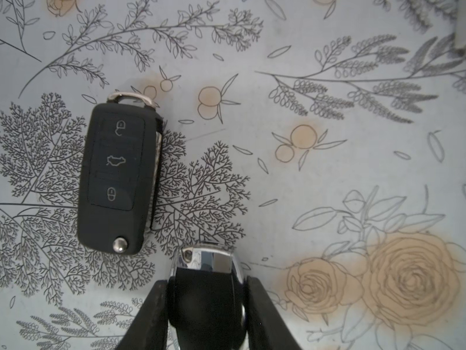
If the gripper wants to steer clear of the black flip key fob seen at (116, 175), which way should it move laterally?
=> right
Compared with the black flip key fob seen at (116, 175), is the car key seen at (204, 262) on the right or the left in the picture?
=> right
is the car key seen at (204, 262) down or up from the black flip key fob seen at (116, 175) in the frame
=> down
